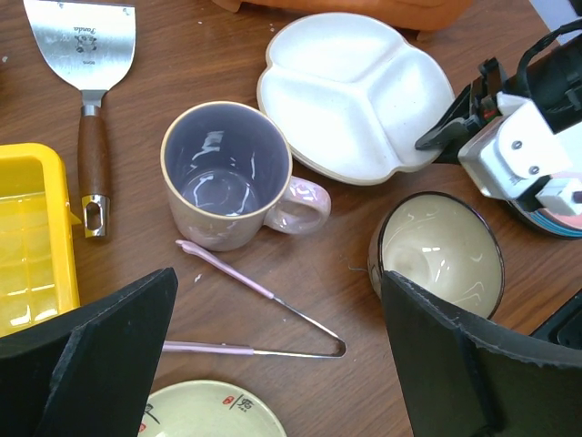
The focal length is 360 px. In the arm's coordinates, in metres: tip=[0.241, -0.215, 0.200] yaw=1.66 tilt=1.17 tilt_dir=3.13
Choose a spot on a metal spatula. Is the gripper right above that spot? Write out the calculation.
Metal spatula: pixel (85, 40)
Spot straight below the gripper: (238, 310)
Error right in the image ≈ -0.159 m
Error up in the image ≈ 0.242 m
Image right, in the arm's axes = (cos(yaw), sin(yaw)) = (cos(1.66), sin(1.66)) = (-0.089, 0.996)
Image up, in the arm's axes = (-sin(yaw), cos(yaw)) = (-0.996, -0.089)
Move = error right × image right + error up × image up = -0.159 × (-0.089, 0.996) + 0.242 × (-0.996, -0.089) = (-0.227, -0.180) m
New position = tip + move = (0.241, -0.215) + (-0.227, -0.180) = (0.014, -0.395) m
Length of the move = √((-0.227)² + (-0.180)²) = 0.290 m
Lined up (within 0.02 m)? 0.290 ≥ 0.02, so no
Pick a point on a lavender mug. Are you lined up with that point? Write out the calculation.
Lavender mug: pixel (225, 157)
Spot straight below the gripper: (238, 310)
Error right in the image ≈ -0.022 m
Error up in the image ≈ 0.124 m
Image right, in the arm's axes = (cos(yaw), sin(yaw)) = (cos(1.66), sin(1.66)) = (-0.089, 0.996)
Image up, in the arm's axes = (-sin(yaw), cos(yaw)) = (-0.996, -0.089)
Move = error right × image right + error up × image up = -0.022 × (-0.089, 0.996) + 0.124 × (-0.996, -0.089) = (-0.122, -0.033) m
New position = tip + move = (0.241, -0.215) + (-0.122, -0.033) = (0.119, -0.248) m
Length of the move = √((-0.122)² + (-0.033)²) = 0.126 m
Lined up (within 0.02 m)? 0.126 ≥ 0.02, so no
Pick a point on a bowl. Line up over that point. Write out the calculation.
Bowl: pixel (433, 240)
Spot straight below the gripper: (238, 310)
Error right in the image ≈ 0.194 m
Error up in the image ≈ 0.072 m
Image right, in the arm's axes = (cos(yaw), sin(yaw)) = (cos(1.66), sin(1.66)) = (-0.089, 0.996)
Image up, in the arm's axes = (-sin(yaw), cos(yaw)) = (-0.996, -0.089)
Move = error right × image right + error up × image up = 0.194 × (-0.089, 0.996) + 0.072 × (-0.996, -0.089) = (-0.089, 0.187) m
New position = tip + move = (0.241, -0.215) + (-0.089, 0.187) = (0.152, -0.028) m
Length of the move = √((-0.089)² + 0.187²) = 0.207 m
Lined up to begin with (within 0.02 m)? 0.207 ≥ 0.02, so no
